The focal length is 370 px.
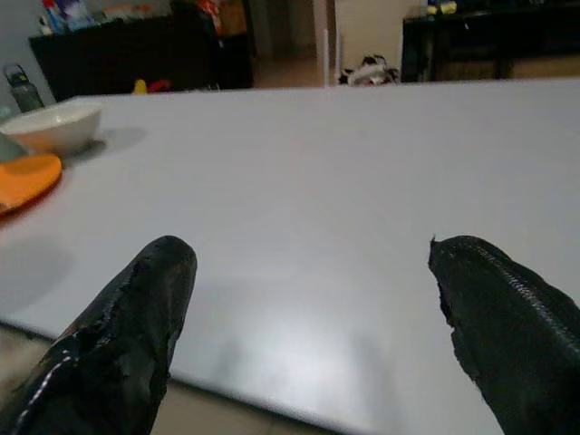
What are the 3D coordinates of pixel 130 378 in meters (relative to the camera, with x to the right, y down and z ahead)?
(-0.028, 0.029, 0.066)

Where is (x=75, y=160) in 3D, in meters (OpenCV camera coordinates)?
(-0.340, -0.088, 0.591)

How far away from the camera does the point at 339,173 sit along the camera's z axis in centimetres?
43.1

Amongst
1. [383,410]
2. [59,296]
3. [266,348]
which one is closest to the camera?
[383,410]

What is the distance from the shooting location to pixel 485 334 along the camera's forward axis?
78mm

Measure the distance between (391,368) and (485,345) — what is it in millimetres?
150

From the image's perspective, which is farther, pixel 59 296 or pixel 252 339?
pixel 59 296

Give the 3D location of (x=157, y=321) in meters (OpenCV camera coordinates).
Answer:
(-0.027, 0.022, 0.076)

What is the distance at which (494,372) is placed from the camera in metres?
0.075

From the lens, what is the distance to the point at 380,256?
0.982 feet

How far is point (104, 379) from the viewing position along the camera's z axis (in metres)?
0.061

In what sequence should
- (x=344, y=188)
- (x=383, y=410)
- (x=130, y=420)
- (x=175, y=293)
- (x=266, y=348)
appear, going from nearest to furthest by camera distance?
(x=130, y=420) → (x=175, y=293) → (x=383, y=410) → (x=266, y=348) → (x=344, y=188)

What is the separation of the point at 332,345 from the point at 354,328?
2.0cm

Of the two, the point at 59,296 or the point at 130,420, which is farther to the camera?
the point at 59,296

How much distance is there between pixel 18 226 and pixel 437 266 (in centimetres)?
48.3

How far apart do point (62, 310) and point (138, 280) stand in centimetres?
27.5

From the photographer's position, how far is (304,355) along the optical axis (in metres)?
0.229

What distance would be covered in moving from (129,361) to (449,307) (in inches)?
2.97

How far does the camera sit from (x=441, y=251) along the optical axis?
0.318ft

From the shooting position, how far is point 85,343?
0.199 feet

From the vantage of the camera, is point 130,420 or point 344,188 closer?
point 130,420

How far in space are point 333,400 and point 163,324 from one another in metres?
0.155

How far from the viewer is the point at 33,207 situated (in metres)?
0.462
